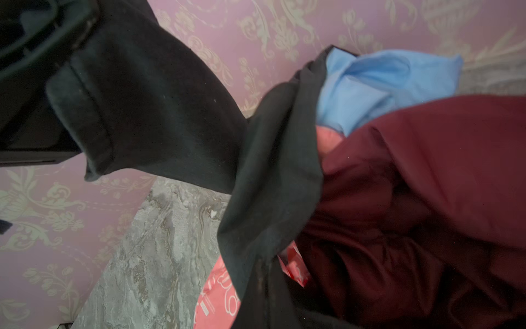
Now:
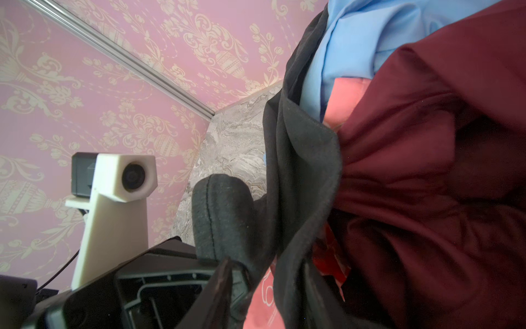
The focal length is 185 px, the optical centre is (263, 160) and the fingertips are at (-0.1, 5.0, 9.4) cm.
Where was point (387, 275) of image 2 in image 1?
[335, 280]
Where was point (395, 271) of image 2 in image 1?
[341, 278]
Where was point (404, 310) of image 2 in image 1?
[344, 306]
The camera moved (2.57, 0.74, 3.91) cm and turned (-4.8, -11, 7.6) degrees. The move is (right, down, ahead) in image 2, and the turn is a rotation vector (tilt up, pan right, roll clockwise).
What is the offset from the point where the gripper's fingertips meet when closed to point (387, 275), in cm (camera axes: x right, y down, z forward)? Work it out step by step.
Match in image 1: (335, 280)
Lens distortion: small, but non-square pixels can throw off triangulation
Estimated depth ≈ 12.0 cm
Right of the camera ≈ 8.1 cm
Down from the camera ≈ 7.0 cm
From the fingertips = (right, down, depth) - fingertips = (8.1, 7.0, 12.0) - (-0.1, 5.0, 9.4) = (8.2, 2.0, 2.6) cm
Is that point where the fingertips would close? no
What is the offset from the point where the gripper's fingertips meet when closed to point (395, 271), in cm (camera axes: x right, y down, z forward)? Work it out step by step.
Match in image 1: (341, 278)
Lens distortion: small, but non-square pixels can throw off triangulation
Estimated depth ≈ 11.9 cm
Right of the camera ≈ 8.5 cm
Down from the camera ≈ 6.7 cm
From the fingertips = (right, down, depth) - fingertips = (8.5, 6.7, 11.9) - (-0.1, 5.0, 9.4) = (8.6, 1.7, 2.5) cm
Is that point where the fingertips would close? no
